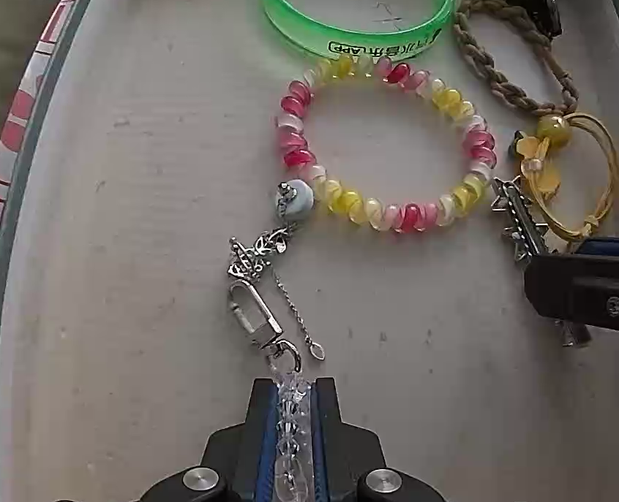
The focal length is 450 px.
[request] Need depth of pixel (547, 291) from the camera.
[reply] The range from the camera to pixel (547, 291) is 12.0 cm.
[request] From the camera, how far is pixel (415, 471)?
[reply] Looking through the camera, pixel (415, 471) is about 12.8 cm away.
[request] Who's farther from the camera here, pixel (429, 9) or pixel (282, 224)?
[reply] Checking pixel (429, 9) against pixel (282, 224), the farther from the camera turns out to be pixel (429, 9).
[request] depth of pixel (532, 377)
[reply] The distance between the lens and pixel (532, 377) is 13.6 cm.
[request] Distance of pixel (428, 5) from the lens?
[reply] The camera depth at pixel (428, 5) is 16.2 cm.
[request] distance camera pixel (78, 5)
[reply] Judging by eye, pixel (78, 5) is 12.5 cm from the camera.
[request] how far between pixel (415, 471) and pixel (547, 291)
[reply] The distance of pixel (415, 471) from pixel (547, 291) is about 6.9 cm.
